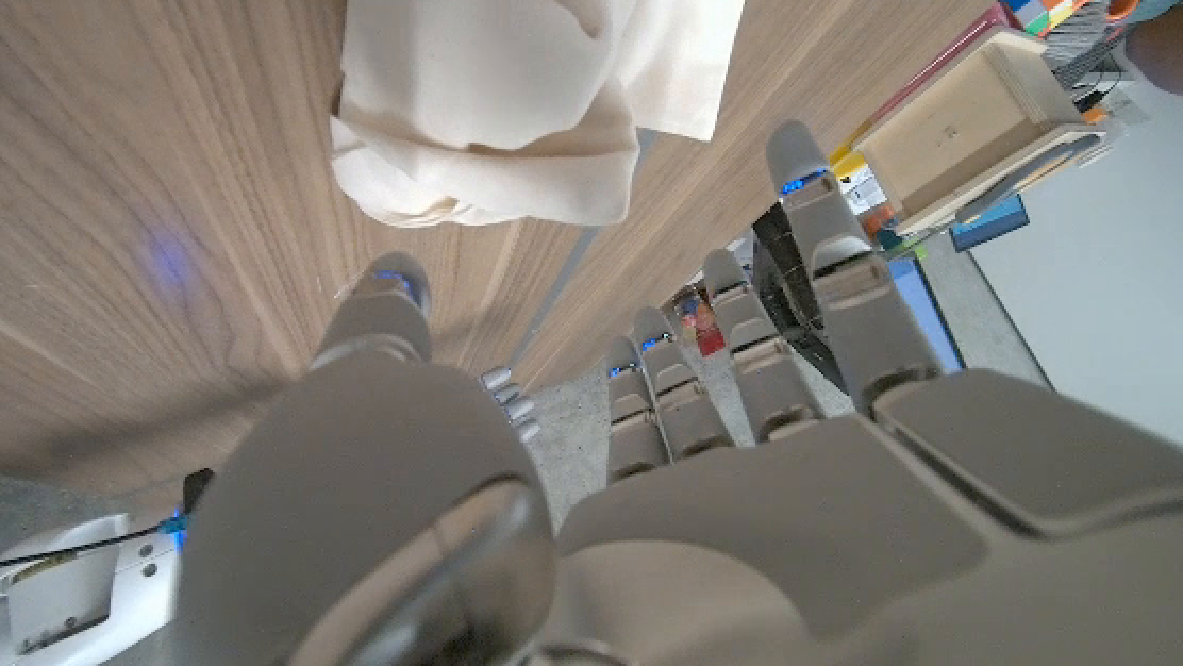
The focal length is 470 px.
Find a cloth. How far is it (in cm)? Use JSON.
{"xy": [535, 73], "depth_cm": 15.9}
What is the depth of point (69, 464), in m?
0.413
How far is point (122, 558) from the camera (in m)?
0.315
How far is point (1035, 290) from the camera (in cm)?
174.4
